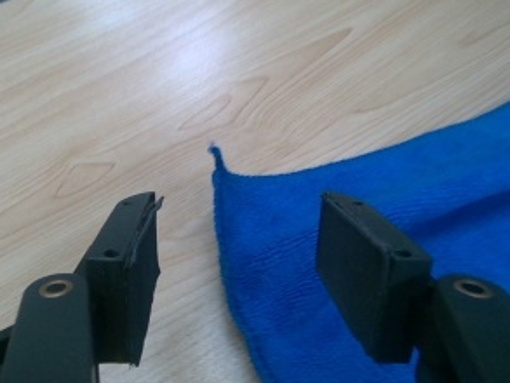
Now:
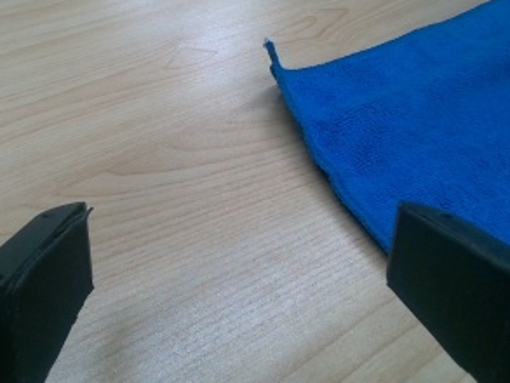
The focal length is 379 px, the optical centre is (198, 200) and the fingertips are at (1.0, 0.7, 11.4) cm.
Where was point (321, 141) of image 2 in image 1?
[241, 284]
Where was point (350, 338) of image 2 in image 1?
out of view
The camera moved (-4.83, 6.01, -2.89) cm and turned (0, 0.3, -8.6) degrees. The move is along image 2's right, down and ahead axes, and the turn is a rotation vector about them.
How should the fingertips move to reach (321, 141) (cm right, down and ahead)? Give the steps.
In image 1: (241, 284)
Lens distortion: small
Without the rotation = (241, 284) rotated by (0, -0.3, 8.6) degrees = (226, 289)
Disparity in y = 289 − 141 = 148 px
Pixels from centre = 289 − 200 = 89 px
Depth = (focal length × move down − pixels from centre × move ahead) / disparity = (379 × 6.01 − 89 × (-2.89)) / 148 = (2277.79 − (-257.21)) / 148 = 2535 / 148 = 17.1 cm
Right of the camera = (x − centre x) × depth / focal length = (321 − 198) × 17.1 / 379 = 5.5 cm
Down from the camera = (y − centre y) × depth / focal length = (141 − 200) × 17.1 / 379 = -2.7 cm
Offset = (right, down, depth) − fingertips = (5.5, -2.7, 17.1) − (1.0, 0.7, 11.4) = (4.5, -3.4, 5.7) cm
Between the fingers? no
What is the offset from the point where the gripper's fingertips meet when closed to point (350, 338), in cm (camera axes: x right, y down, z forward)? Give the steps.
In image 1: out of view, so can't triangulate
Depth by eye ≈ 12.7 cm
Right of the camera = (x − centre x) × depth / focal length = (350 − 198) × 12.7 / 379 = 5.1 cm
Down from the camera = (y − centre y) × depth / focal length = (338 − 200) × 12.7 / 379 = 4.6 cm
Offset = (right, down, depth) − fingertips = (5.1, 4.6, 12.7) − (1.0, 0.7, 11.4) = (4.1, 3.9, 1.3) cm
Between the fingers? no
